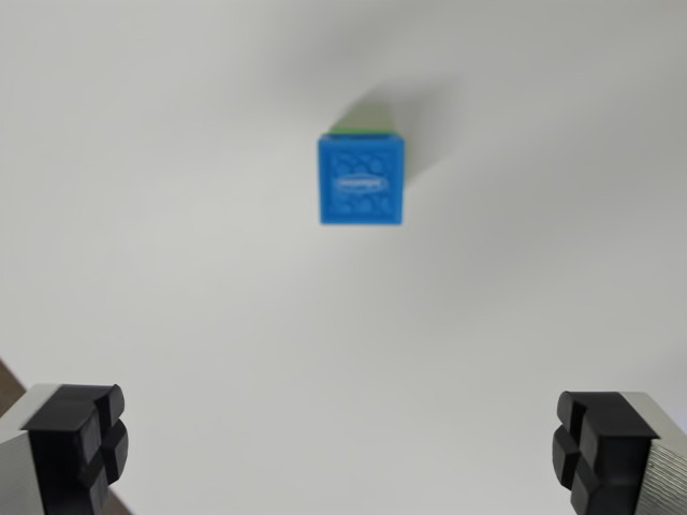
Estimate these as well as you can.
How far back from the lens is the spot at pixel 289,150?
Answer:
It's roughly 44.1 cm from the lens.
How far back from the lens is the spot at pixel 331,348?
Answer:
It's roughly 49.6 cm from the lens.
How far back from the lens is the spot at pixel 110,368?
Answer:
It's roughly 50.9 cm from the lens.
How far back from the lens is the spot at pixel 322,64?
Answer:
It's roughly 42.0 cm from the lens.
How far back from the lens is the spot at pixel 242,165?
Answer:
It's roughly 44.6 cm from the lens.
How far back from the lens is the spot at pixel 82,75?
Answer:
It's roughly 42.7 cm from the lens.
